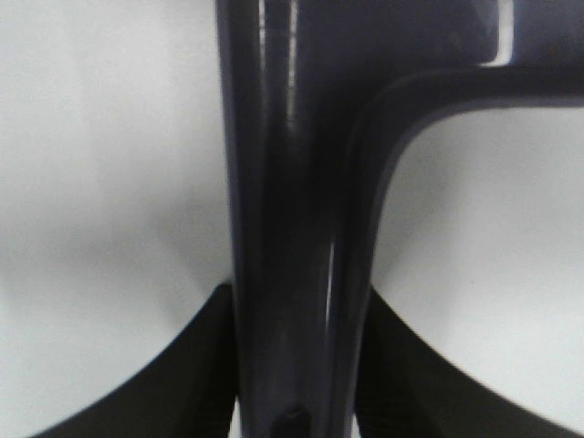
[request] Find the distance between the spot at pixel <112, 369> and the spot at pixel <422, 376>.
(a) 31.1 cm (b) 14.8 cm (c) 10.2 cm (d) 21.4 cm
[reply] c
[request] is the spot at pixel <249, 257> closer than 28 cm to the camera
(a) Yes (b) No
[reply] a
[request] How far from the camera would you say the spot at pixel <170, 294> is?
(a) 12.7 cm (b) 84.9 cm (c) 23.9 cm (d) 45.0 cm
[reply] a
[request] i need the depth for the spot at pixel <44, 380>
(a) 14.1 cm (b) 6.1 cm (c) 9.3 cm
[reply] a
[request] Is the spot at pixel <474, 64> further back in the scene than the spot at pixel <422, 376>?
(a) No (b) Yes
[reply] b
[request] I'm trying to figure out how much farther back the spot at pixel <112, 369> is than the spot at pixel <354, 85>. Any idea?
(a) 3.3 cm (b) 11.6 cm (c) 21.7 cm (d) 6.2 cm
[reply] a
